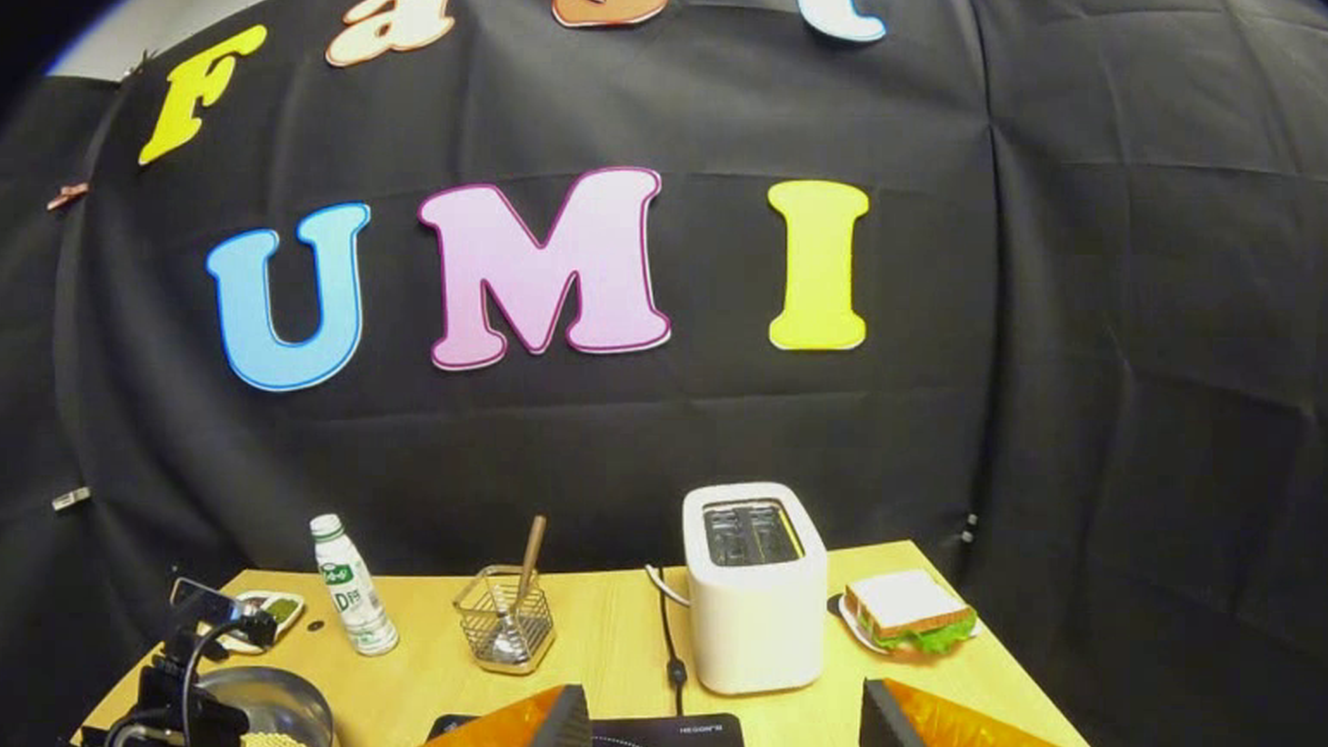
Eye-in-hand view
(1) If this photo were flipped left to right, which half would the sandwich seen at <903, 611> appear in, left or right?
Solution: left
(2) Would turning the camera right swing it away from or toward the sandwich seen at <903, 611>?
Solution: toward
